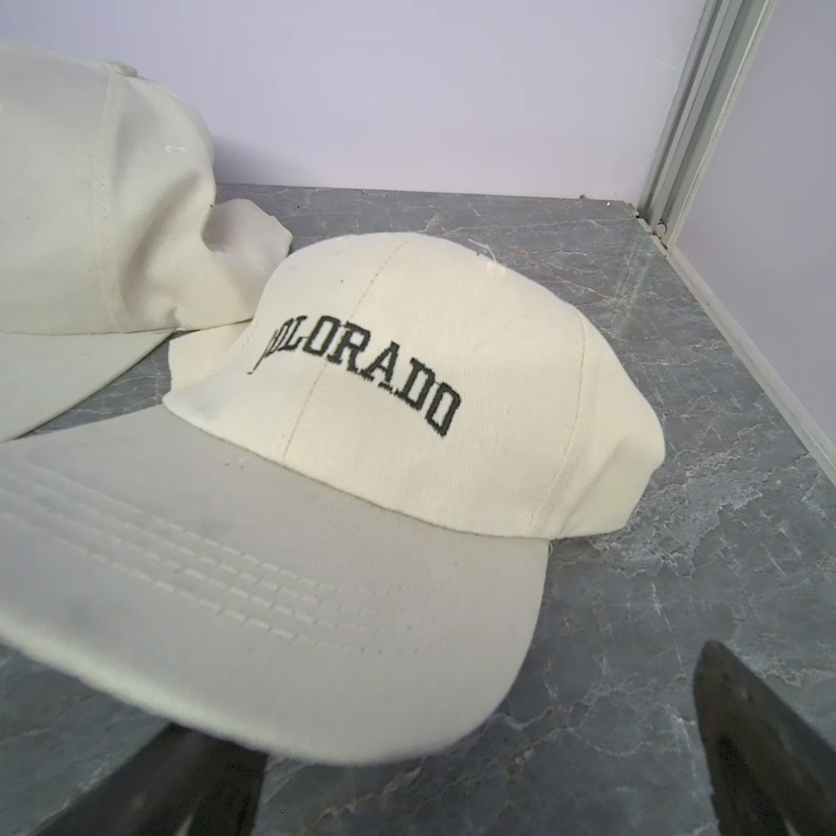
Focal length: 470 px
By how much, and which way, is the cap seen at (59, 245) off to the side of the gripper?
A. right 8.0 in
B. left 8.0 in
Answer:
B
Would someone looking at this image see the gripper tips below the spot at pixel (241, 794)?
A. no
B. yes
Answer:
A
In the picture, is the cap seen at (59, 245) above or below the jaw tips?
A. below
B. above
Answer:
B
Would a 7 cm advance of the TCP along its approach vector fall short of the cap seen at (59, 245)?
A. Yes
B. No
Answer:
A
